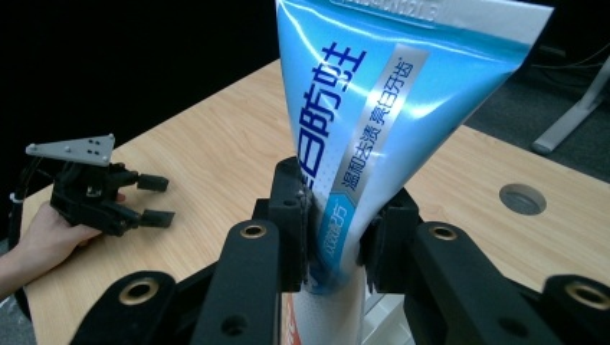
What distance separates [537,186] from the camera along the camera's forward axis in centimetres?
38.6

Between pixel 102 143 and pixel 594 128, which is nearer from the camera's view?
pixel 102 143

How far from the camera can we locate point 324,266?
8.9 centimetres

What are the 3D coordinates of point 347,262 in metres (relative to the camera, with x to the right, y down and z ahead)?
(0.012, 0.025, 0.086)

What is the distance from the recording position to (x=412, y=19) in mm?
72

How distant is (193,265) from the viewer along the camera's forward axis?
0.379 meters

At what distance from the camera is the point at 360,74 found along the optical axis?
0.073 meters

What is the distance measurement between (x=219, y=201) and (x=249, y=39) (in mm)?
756

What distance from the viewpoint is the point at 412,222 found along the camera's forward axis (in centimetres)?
7.7

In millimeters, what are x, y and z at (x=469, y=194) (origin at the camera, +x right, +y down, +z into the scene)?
(208, 28, 391)

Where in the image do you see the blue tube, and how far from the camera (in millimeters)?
(360, 117), 73 millimeters

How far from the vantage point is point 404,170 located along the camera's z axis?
7.3 cm

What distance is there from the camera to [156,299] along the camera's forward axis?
0.057m

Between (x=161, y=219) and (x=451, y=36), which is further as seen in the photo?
(x=161, y=219)

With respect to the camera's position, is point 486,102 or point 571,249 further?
point 486,102

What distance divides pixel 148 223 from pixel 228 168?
0.138 meters

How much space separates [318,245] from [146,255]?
1.252 ft

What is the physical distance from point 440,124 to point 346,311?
63 millimetres
